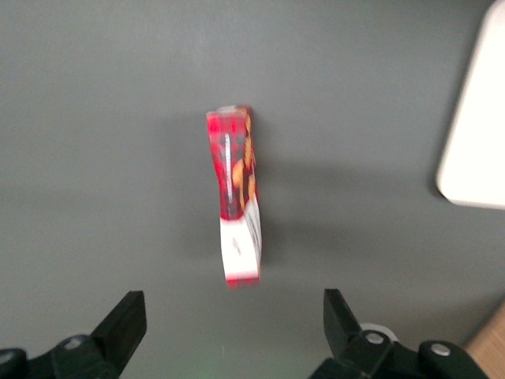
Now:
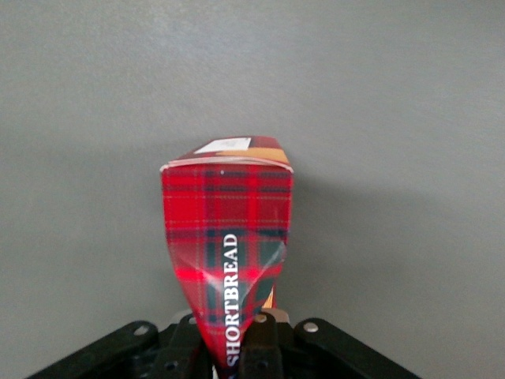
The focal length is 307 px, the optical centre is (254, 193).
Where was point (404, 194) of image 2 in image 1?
[329, 145]
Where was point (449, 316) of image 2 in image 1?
[362, 212]
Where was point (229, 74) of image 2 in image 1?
[233, 90]
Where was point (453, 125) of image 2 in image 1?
[351, 107]
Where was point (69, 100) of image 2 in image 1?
[155, 109]
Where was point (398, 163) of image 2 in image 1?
[324, 129]
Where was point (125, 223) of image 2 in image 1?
[186, 169]
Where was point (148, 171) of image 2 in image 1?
[196, 142]
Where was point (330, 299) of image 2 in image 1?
[295, 205]
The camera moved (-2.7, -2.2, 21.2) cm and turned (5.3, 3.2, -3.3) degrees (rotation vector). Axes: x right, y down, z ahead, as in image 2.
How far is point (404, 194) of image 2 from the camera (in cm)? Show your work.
Same point in image 1: (329, 145)
Lens distortion: small
With the camera's turn undone = (329, 145) rotated by (-5.3, -3.2, 3.3) degrees = (312, 178)
Parallax in x = 312 − 404 = -92 px
Pixels from centre = 312 − 254 = 58 px
Depth = (focal length × move right − pixels from centre × move ahead) ÷ parallax = (307 × (-2.7) − 58 × 21.2) ÷ (-92) = (-828.9 − 1229.6) ÷ (-92) = -2058.5 ÷ (-92) = 22.4 cm
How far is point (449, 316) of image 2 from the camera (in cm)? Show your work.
Same point in image 1: (362, 212)
Lens distortion: small
With the camera's turn undone = (362, 212) rotated by (-5.3, -3.2, 3.3) degrees = (342, 246)
Parallax in x = 342 − 449 = -107 px
Pixels from centre = 342 − 254 = 88 px
Depth = (focal length × move right − pixels from centre × move ahead) ÷ parallax = (307 × (-2.7) − 88 × 21.2) ÷ (-107) = (-828.9 − 1865.6) ÷ (-107) = -2694.5 ÷ (-107) = 25.2 cm
